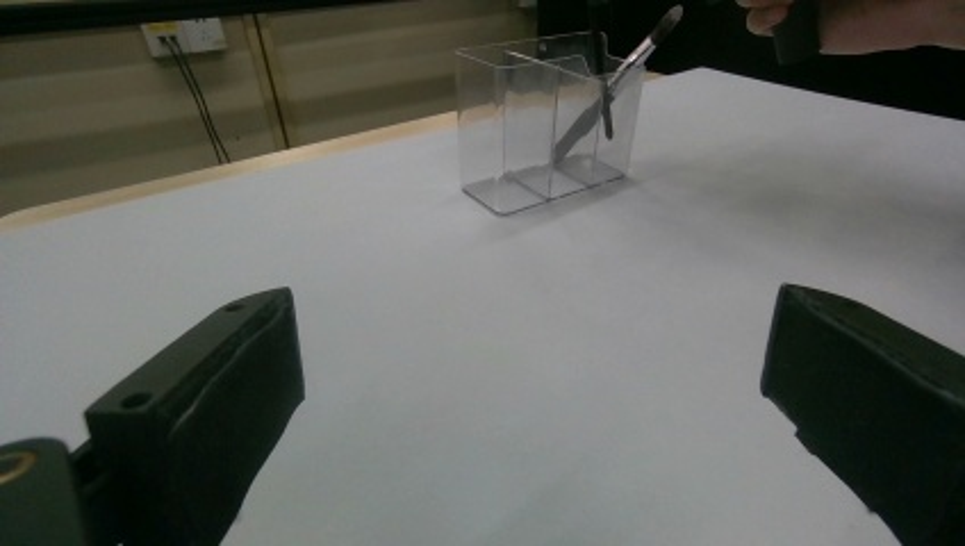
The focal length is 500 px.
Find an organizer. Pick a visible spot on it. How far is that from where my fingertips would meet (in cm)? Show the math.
Where the fingertips would meet: pixel (525, 306), depth ≈ 11.4 cm
Organizer: pixel (513, 126), depth ≈ 30.7 cm
Ahead = object depth − fingertip depth = 30.7 − 11.4 = 19.3 cm
Right of the fingertips ≈ 0.9 cm
Down from the fingertips ≈ -9.9 cm
Distance = √(ahead² + right² + down²) = √(19.3² + 0.9² + (-9.9)²) = 21.7 cm
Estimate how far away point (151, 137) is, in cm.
123.7
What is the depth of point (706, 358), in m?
0.233
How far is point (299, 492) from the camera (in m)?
0.180
